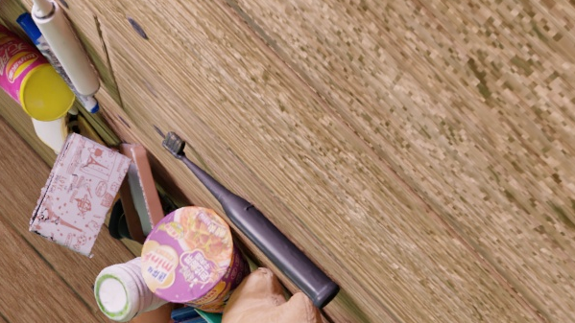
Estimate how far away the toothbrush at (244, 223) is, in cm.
77.2
